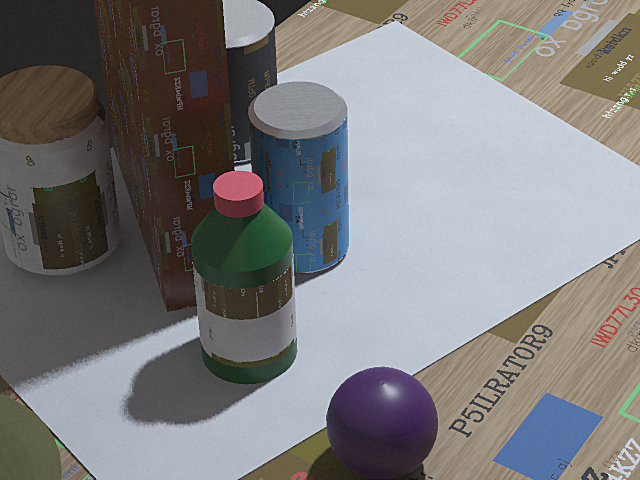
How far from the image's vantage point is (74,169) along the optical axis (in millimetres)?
1012

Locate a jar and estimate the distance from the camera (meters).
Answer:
[55,172], 1.007 meters

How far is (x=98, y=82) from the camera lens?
2957mm

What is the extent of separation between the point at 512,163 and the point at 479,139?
3.9cm

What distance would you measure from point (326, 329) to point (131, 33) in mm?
242

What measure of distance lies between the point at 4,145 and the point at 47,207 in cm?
5.2

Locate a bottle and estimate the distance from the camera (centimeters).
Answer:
(244,284), 92.7 centimeters

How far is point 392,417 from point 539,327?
18.3 cm

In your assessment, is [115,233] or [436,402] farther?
[115,233]

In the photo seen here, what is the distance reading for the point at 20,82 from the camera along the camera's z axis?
1.028 m

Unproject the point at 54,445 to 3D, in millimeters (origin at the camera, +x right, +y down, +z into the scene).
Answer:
(-161, 124, 922)

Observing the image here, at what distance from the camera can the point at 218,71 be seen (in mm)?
930

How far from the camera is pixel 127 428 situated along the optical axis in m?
0.953

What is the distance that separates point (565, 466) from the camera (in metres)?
0.922

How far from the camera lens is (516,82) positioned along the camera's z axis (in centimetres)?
124.9

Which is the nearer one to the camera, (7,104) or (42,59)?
(7,104)

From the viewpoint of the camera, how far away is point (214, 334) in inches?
37.88

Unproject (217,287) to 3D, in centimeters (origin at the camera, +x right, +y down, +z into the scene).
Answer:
(-6.3, 2.9, 93.4)

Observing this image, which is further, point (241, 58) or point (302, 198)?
point (241, 58)
